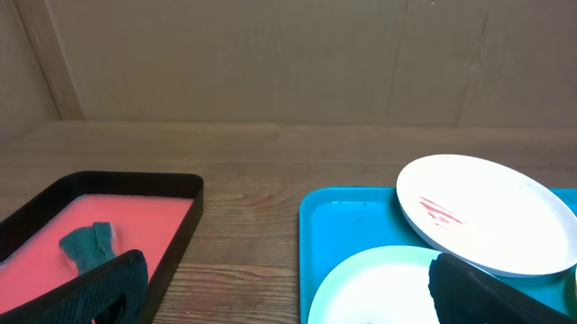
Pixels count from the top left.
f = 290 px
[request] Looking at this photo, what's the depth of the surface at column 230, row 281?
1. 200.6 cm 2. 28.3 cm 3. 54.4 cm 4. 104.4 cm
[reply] 2.
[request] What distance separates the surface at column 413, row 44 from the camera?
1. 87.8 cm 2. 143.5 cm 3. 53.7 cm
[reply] 3.
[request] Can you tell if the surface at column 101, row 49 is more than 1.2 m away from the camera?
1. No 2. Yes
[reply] 1.
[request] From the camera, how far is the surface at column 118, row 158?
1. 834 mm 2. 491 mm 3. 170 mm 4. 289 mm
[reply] 2.
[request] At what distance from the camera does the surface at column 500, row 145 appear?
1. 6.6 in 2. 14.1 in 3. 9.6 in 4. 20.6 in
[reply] 4.
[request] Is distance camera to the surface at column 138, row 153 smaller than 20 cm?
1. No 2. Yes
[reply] 1.
